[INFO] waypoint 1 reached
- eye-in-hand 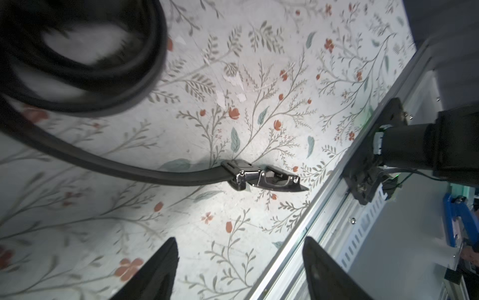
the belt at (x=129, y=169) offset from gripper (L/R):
Left: 8.6 cm.
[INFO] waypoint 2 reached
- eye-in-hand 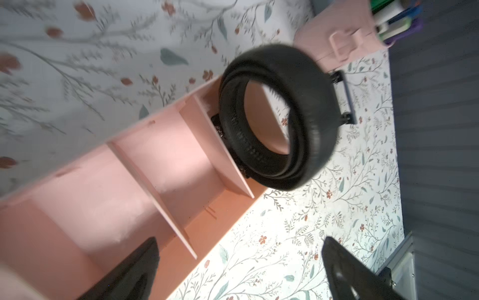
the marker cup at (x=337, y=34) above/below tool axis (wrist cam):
Up: 11.9 cm.
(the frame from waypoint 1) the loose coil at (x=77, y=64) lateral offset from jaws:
Left: 11.4 cm.
